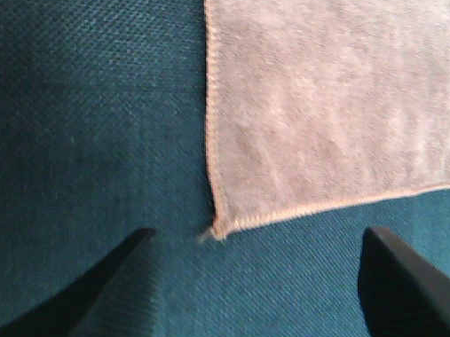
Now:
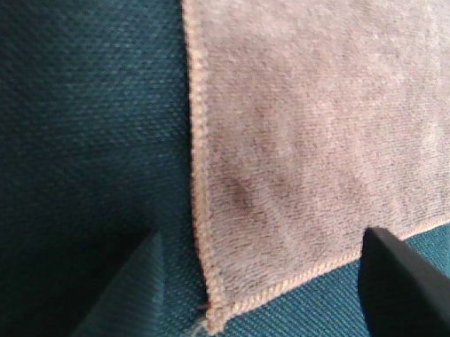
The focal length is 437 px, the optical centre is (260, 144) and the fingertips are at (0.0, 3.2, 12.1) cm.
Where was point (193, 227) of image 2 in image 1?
[206, 156]
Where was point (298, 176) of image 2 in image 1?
[286, 132]
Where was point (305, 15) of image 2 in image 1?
[292, 12]
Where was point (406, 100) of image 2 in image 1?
[374, 87]
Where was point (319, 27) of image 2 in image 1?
[303, 22]
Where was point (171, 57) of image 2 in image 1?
[195, 31]
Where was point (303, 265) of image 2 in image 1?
[289, 204]
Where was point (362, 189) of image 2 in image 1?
[338, 152]
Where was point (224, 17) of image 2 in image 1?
[232, 7]
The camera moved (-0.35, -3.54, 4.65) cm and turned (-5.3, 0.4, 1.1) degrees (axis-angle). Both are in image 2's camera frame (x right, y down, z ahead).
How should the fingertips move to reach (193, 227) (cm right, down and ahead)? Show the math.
Match in image 1: (206, 156)
Lens distortion: small
Without the rotation = (206, 156) rotated by (5.3, -0.4, -1.1) degrees = (203, 117)
Shift in y = 117 − 227 = -110 px
Pixels from centre = 117 − 144 = -27 px
Depth = (focal length × move down − pixels from centre × move ahead) ÷ shift = (437 × (-3.54) − (-27) × 4.65) ÷ (-110) = (-1546.98 − (-125.55)) ÷ (-110) = -1421.43 ÷ (-110) = 12.9 cm
Right of the camera = (x − centre x) × depth ÷ focal length = (193 − 260) × 12.9 ÷ 437 = -2.0 cm
Down from the camera = (y − centre y) × depth ÷ focal length = (227 − 144) × 12.9 ÷ 437 = 2.5 cm
From the fingertips = (right, down, depth) − fingertips = (-2.0, 2.5, 12.9) − (0.0, 3.2, 12.1) = (-2.0, -0.7, 0.8) cm
Would closing now pinch that exact spot? maybe
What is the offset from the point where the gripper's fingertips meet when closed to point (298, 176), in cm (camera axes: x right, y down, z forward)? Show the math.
Match in image 1: (286, 132)
Lens distortion: small
Without the rotation = (286, 132) rotated by (5.3, -0.4, -1.1) degrees = (282, 91)
Shift in y = 91 − 176 = -85 px
Pixels from centre = 91 − 144 = -53 px
Depth = (focal length × move down − pixels from centre × move ahead) ÷ shift = (437 × (-3.54) − (-53) × 4.65) ÷ (-85) = (-1546.98 − (-246.45)) ÷ (-85) = -1300.53 ÷ (-85) = 15.3 cm
Right of the camera = (x − centre x) × depth ÷ focal length = (298 − 260) × 15.3 ÷ 437 = 1.3 cm
Down from the camera = (y − centre y) × depth ÷ focal length = (176 − 144) × 15.3 ÷ 437 = 1.1 cm
From the fingertips = (right, down, depth) − fingertips = (1.3, 1.1, 15.3) − (0.0, 3.2, 12.1) = (1.3, -2.1, 3.2) cm
Would closing now pinch that exact spot? no
